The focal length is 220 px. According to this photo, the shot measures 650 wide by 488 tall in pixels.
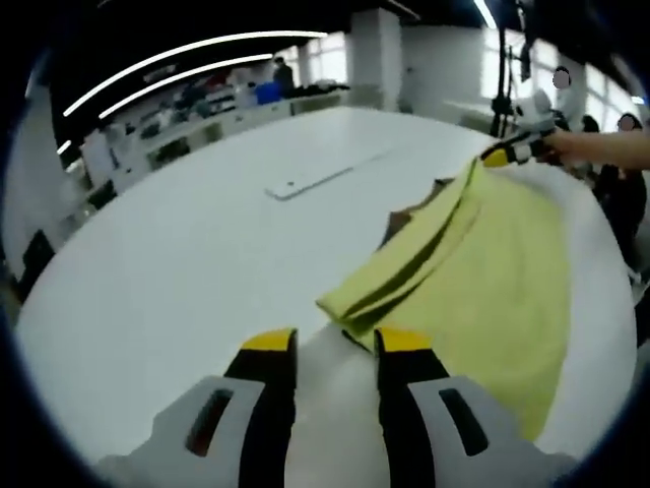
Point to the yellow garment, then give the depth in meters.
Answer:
(477, 275), 0.148 meters

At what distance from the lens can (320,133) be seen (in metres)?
0.512

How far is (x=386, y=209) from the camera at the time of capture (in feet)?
0.758

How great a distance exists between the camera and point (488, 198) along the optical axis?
0.749ft

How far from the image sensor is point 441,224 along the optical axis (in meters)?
0.186

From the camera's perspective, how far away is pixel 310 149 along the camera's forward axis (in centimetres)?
41.0

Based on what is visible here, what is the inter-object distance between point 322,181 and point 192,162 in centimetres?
45.7

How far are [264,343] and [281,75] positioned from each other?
479.5 centimetres

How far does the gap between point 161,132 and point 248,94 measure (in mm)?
3114

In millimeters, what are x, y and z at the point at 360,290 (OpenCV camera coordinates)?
(17, 34, 138)

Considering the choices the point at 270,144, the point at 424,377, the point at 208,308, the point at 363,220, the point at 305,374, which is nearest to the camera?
the point at 424,377

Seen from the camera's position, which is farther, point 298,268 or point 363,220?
point 363,220

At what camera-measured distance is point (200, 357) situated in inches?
4.56

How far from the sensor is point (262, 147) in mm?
466

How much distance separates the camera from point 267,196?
0.276 m

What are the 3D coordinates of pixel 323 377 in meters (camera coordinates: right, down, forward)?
(-0.006, 0.082, 0.109)

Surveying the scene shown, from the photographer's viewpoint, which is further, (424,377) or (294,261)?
(294,261)

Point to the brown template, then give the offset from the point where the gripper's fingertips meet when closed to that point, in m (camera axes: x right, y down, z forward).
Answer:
(404,218), offset (0.073, -0.071, 0.081)

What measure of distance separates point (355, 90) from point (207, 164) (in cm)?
226.1
